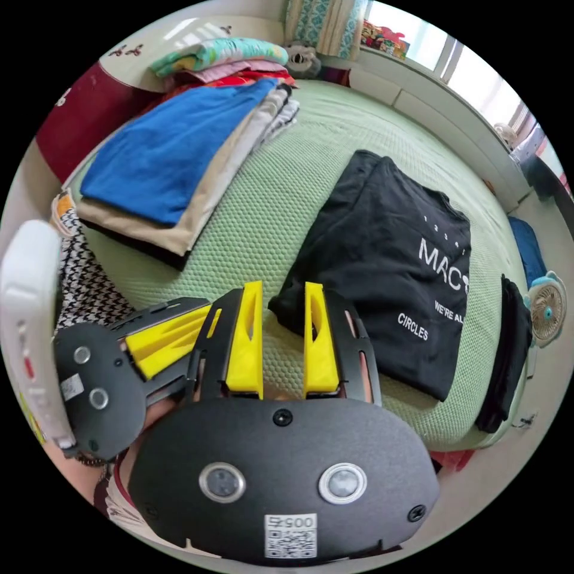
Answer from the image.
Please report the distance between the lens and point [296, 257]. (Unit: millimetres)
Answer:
About 183 millimetres from the camera.
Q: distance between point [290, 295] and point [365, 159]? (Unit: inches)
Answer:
Estimated: 10.6 inches.
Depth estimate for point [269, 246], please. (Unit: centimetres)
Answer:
That's 18.5 centimetres.
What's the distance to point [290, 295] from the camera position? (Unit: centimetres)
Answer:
Depth: 16.9 centimetres.
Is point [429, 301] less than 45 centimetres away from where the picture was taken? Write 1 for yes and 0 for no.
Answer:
1
